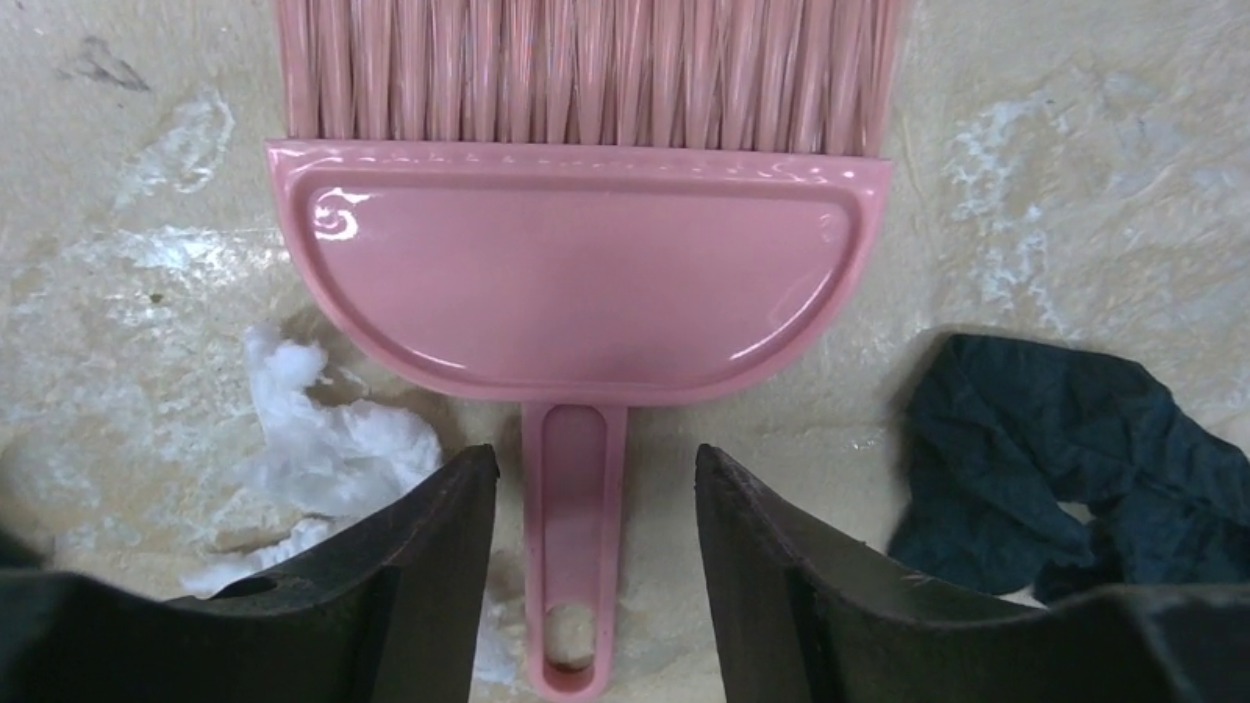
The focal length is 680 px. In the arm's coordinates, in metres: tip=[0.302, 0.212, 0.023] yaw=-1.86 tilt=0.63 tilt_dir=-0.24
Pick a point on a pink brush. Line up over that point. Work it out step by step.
Pink brush: pixel (574, 261)
Where the gripper would land: (592, 488)
Error right in the picture ~ -0.004 m
Error up in the picture ~ 0.051 m
Picture right, in the arm's axes = (cos(yaw), sin(yaw)) = (cos(-1.86), sin(-1.86)) = (-0.285, -0.958)
Picture up, in the arm's axes = (-sin(yaw), cos(yaw)) = (0.958, -0.285)
Move = error right * picture right + error up * picture up = -0.004 * (-0.285, -0.958) + 0.051 * (0.958, -0.285) = (0.050, -0.011) m
New position = tip + move = (0.302, 0.212) + (0.050, -0.011) = (0.352, 0.201) m
Distance to move = sqrt(0.050**2 + (-0.011)**2) = 0.051 m
Lined up before the move (within 0.02 m)? 0.051 >= 0.02, so no
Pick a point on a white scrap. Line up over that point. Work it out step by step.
White scrap: pixel (324, 449)
Where the gripper would land: (592, 488)
Error right in the picture ~ -0.061 m
Error up in the picture ~ 0.009 m
Picture right, in the arm's axes = (cos(yaw), sin(yaw)) = (cos(-1.86), sin(-1.86)) = (-0.285, -0.958)
Picture up, in the arm's axes = (-sin(yaw), cos(yaw)) = (0.958, -0.285)
Move = error right * picture right + error up * picture up = -0.061 * (-0.285, -0.958) + 0.009 * (0.958, -0.285) = (0.026, 0.056) m
New position = tip + move = (0.302, 0.212) + (0.026, 0.056) = (0.328, 0.268) m
Distance to move = sqrt(0.026**2 + 0.056**2) = 0.062 m
Lined up before the move (within 0.02 m)? 0.062 >= 0.02, so no
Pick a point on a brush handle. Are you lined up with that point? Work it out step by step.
Brush handle: pixel (578, 541)
Where the gripper would land: (592, 488)
Error right in the picture ~ -0.003 m
Error up in the picture ~ -0.013 m
Picture right, in the arm's axes = (cos(yaw), sin(yaw)) = (cos(-1.86), sin(-1.86)) = (-0.285, -0.958)
Picture up, in the arm's axes = (-sin(yaw), cos(yaw)) = (0.958, -0.285)
Move = error right * picture right + error up * picture up = -0.003 * (-0.285, -0.958) + (-0.013) * (0.958, -0.285) = (-0.012, 0.007) m
New position = tip + move = (0.302, 0.212) + (-0.012, 0.007) = (0.290, 0.219) m
Distance to move = sqrt((-0.012)**2 + 0.007**2) = 0.014 m
Lined up (within 0.02 m)? 0.014 < 0.02, so yes
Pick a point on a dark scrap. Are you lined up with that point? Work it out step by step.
Dark scrap: pixel (1050, 464)
Where the gripper would land: (592, 488)
Error right in the picture ~ 0.093 m
Error up in the picture ~ 0.012 m
Picture right, in the arm's axes = (cos(yaw), sin(yaw)) = (cos(-1.86), sin(-1.86)) = (-0.285, -0.958)
Picture up, in the arm's axes = (-sin(yaw), cos(yaw)) = (0.958, -0.285)
Move = error right * picture right + error up * picture up = 0.093 * (-0.285, -0.958) + 0.012 * (0.958, -0.285) = (-0.015, -0.093) m
New position = tip + move = (0.302, 0.212) + (-0.015, -0.093) = (0.287, 0.119) m
Distance to move = sqrt((-0.015)**2 + (-0.093)**2) = 0.094 m
Lined up (within 0.02 m)? 0.094 >= 0.02, so no
